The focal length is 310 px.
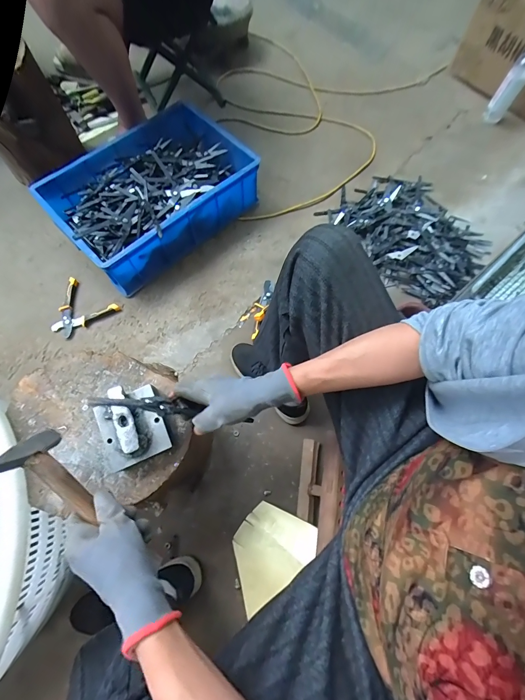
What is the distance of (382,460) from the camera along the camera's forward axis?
16.17 inches

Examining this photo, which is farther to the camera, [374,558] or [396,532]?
[374,558]

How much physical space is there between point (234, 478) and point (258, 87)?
1.25 metres

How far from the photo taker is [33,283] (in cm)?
88.2

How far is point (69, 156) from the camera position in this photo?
98.0cm

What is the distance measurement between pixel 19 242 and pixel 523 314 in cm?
115.5

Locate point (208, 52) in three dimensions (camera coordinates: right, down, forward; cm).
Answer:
(-18.7, -102.7, 108.3)

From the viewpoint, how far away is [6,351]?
0.81 metres

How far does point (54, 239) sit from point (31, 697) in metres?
1.05

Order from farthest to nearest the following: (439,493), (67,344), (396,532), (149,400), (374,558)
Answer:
(67,344) → (149,400) → (374,558) → (396,532) → (439,493)

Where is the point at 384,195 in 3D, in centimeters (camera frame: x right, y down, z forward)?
(36.2, -45.9, 92.9)

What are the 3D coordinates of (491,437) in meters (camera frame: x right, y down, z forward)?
(0.173, 0.066, 0.236)

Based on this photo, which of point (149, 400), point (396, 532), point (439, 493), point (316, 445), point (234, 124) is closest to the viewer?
point (439, 493)

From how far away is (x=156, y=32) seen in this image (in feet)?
3.31

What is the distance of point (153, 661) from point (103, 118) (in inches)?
56.72

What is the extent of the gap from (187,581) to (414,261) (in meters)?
0.94

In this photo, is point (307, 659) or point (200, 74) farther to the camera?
point (200, 74)

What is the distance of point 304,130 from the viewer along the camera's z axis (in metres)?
1.07

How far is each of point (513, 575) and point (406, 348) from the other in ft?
0.69

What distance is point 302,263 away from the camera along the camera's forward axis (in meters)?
0.39

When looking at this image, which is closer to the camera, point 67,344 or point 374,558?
point 374,558

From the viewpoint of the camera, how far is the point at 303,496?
68.7 centimetres

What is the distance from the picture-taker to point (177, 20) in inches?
37.83
